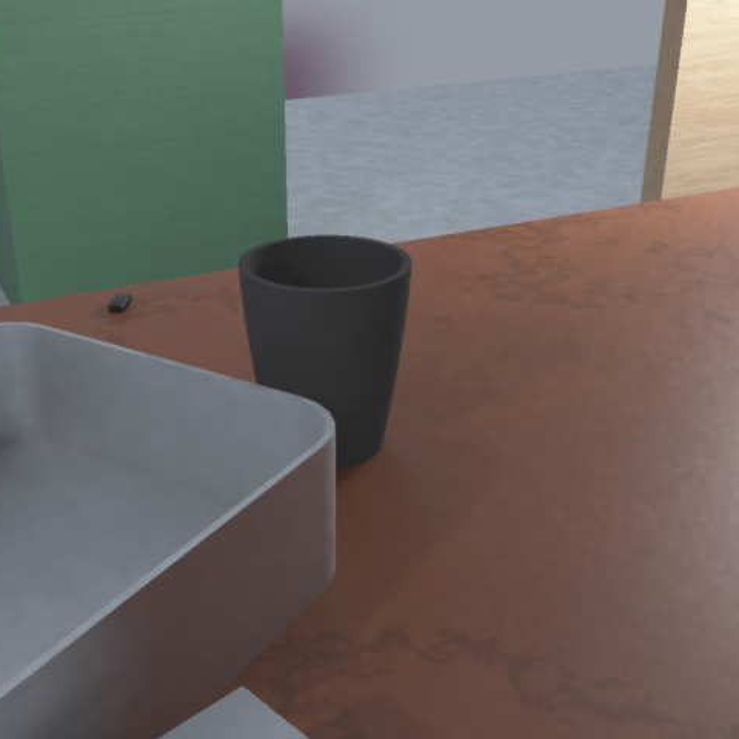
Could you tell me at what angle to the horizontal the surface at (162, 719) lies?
90°
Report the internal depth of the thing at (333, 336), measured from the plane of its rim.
98 mm
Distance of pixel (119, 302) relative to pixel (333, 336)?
293 mm
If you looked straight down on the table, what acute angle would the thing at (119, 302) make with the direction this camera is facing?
1°
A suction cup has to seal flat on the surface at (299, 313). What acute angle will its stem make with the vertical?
87°
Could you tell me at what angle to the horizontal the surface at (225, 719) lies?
0°
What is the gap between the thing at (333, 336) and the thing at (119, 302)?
206 mm
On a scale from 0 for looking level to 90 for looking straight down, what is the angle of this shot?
25°
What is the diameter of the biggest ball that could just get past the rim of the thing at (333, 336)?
80 mm
